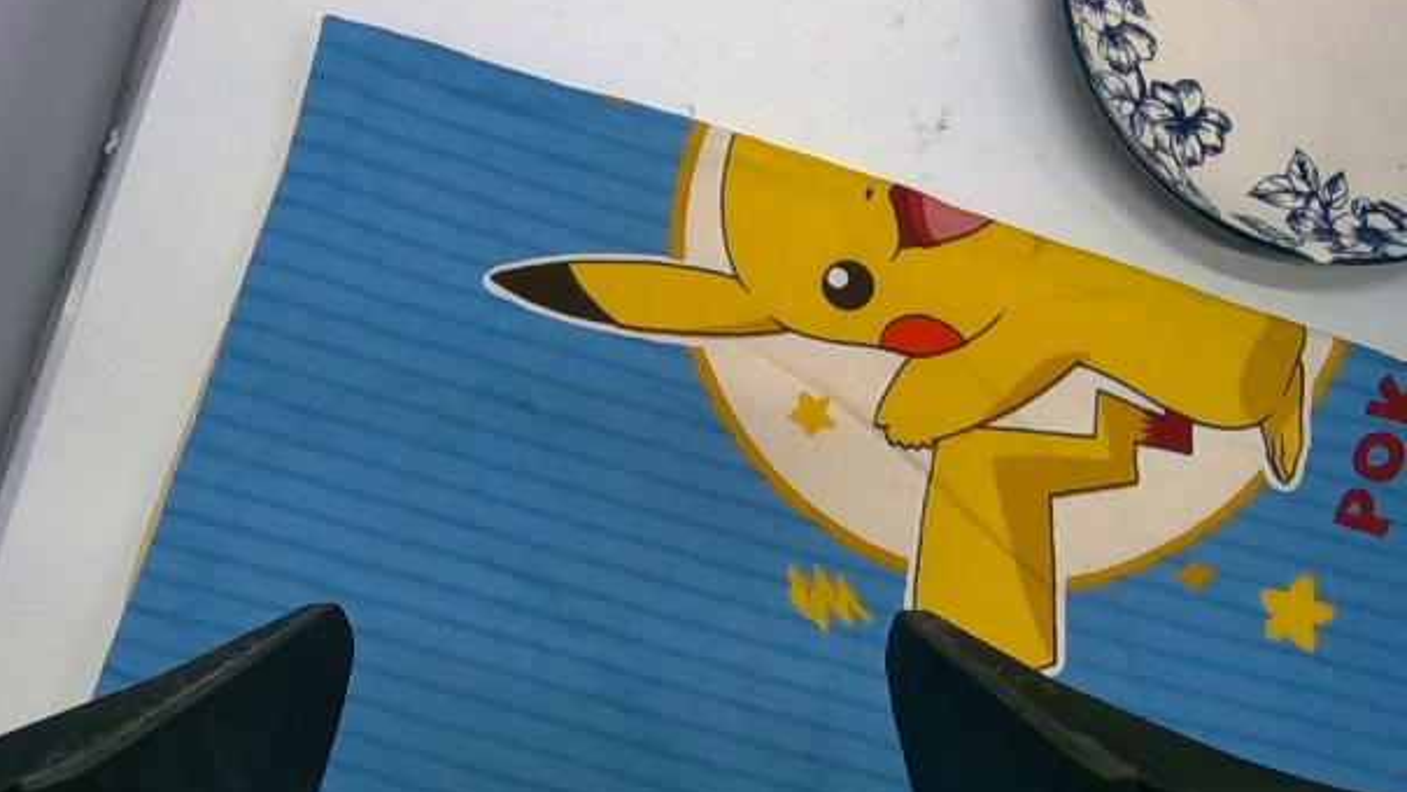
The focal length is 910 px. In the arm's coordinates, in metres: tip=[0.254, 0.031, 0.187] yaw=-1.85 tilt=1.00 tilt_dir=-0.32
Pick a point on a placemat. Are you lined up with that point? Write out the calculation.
Placemat: pixel (571, 720)
Going straight down, the gripper lands at: (604, 626)
Error right in the image ≈ -0.011 m
Error up in the image ≈ -0.033 m
Image right, in the arm's axes = (cos(yaw), sin(yaw)) = (cos(-1.85), sin(-1.85)) = (-0.276, -0.961)
Image up, in the arm's axes = (-sin(yaw), cos(yaw)) = (0.961, -0.276)
Move = error right × image right + error up × image up = -0.011 × (-0.276, -0.961) + (-0.033) × (0.961, -0.276) = (-0.029, 0.020) m
Goal = tip + move = (0.254, 0.031) + (-0.029, 0.020) = (0.225, 0.051) m
Distance to move = √((-0.029)² + 0.020²) = 0.035 m
Lined up (within 0.02 m)? 0.035 ≥ 0.02, so no
